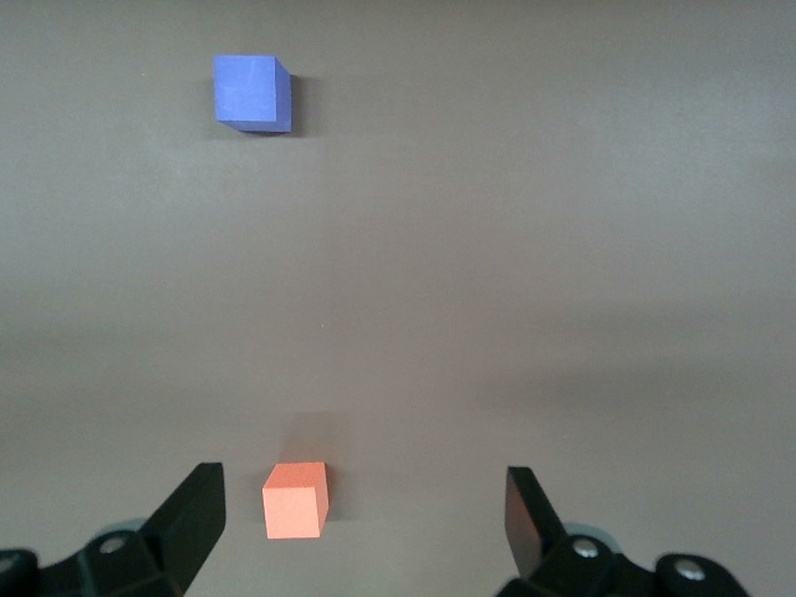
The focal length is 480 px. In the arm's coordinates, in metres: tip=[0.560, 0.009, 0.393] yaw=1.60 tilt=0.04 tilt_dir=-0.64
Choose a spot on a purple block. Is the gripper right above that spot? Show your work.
Purple block: pixel (251, 92)
Spot straight below the gripper: (397, 300)
Error right in the image ~ -0.135 m
Error up in the image ~ 0.213 m
Image right, in the arm's axes = (cos(yaw), sin(yaw)) = (cos(1.60), sin(1.60)) = (-0.029, 1.000)
Image up, in the arm's axes = (-sin(yaw), cos(yaw)) = (-1.000, -0.029)
Move = error right * image right + error up * image up = -0.135 * (-0.029, 1.000) + 0.213 * (-1.000, -0.029) = (-0.209, -0.141) m
New position = tip + move = (0.560, 0.009) + (-0.209, -0.141) = (0.351, -0.132) m
Length of the move = sqrt((-0.209)**2 + (-0.141)**2) = 0.252 m
Lined up (within 0.02 m)? 0.252 >= 0.02, so no
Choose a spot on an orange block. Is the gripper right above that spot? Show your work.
Orange block: pixel (295, 500)
Spot straight below the gripper: (397, 300)
Error right in the image ~ -0.115 m
Error up in the image ~ -0.219 m
Image right, in the arm's axes = (cos(yaw), sin(yaw)) = (cos(1.60), sin(1.60)) = (-0.029, 1.000)
Image up, in the arm's axes = (-sin(yaw), cos(yaw)) = (-1.000, -0.029)
Move = error right * image right + error up * image up = -0.115 * (-0.029, 1.000) + (-0.219) * (-1.000, -0.029) = (0.222, -0.109) m
New position = tip + move = (0.560, 0.009) + (0.222, -0.109) = (0.782, -0.100) m
Length of the move = sqrt(0.222**2 + (-0.109)**2) = 0.247 m
Lined up (within 0.02 m)? 0.247 >= 0.02, so no
